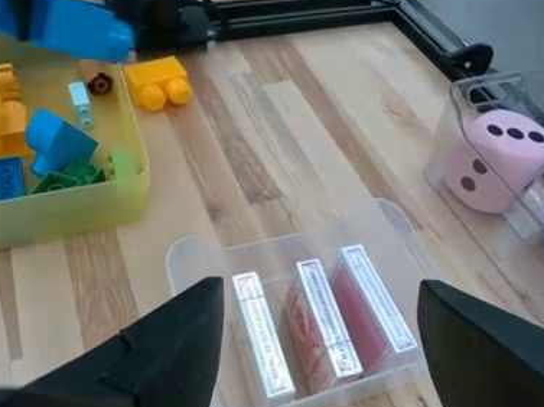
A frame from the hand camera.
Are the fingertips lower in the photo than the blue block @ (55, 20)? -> yes
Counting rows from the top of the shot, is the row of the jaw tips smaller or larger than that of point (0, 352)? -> smaller
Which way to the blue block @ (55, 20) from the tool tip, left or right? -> left
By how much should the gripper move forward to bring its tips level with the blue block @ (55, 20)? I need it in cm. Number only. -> 23.1
